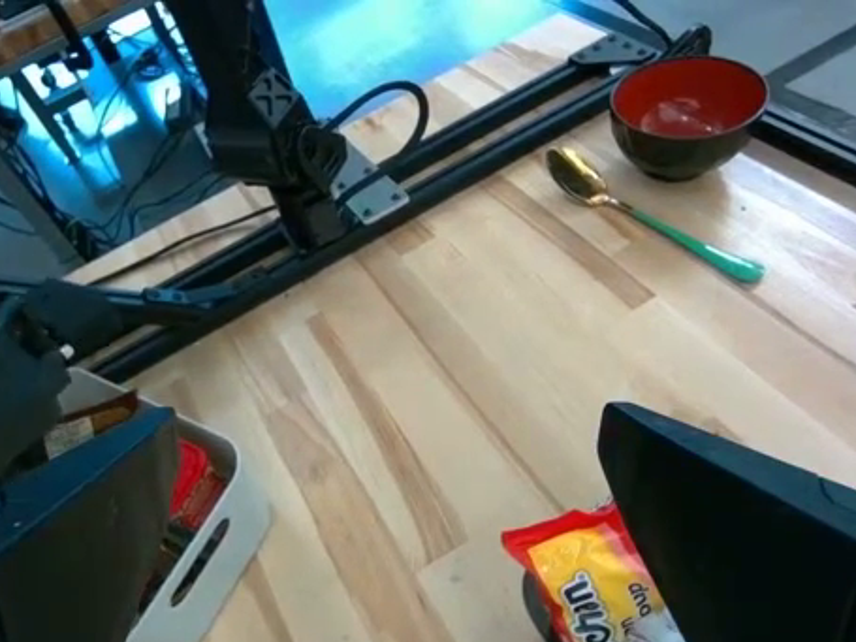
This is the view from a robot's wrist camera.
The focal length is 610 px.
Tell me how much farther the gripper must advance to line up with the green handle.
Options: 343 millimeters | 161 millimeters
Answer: 343 millimeters
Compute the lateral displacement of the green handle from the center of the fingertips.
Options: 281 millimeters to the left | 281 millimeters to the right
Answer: 281 millimeters to the right
